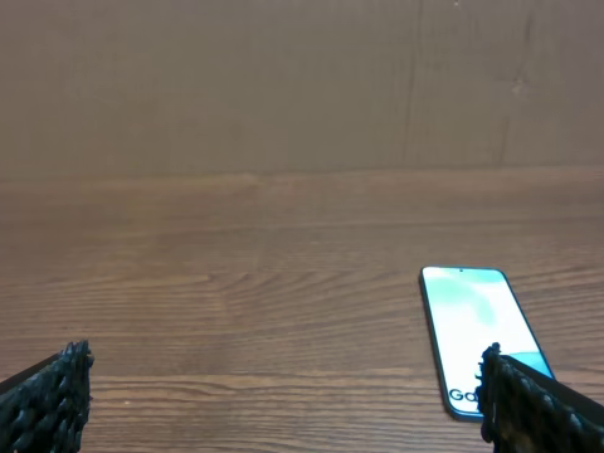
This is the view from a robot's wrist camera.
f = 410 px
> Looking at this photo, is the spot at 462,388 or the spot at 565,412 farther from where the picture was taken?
The spot at 462,388.
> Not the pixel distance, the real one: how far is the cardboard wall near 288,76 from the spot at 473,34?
About 250 millimetres.
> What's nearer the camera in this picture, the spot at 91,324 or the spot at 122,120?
The spot at 91,324.
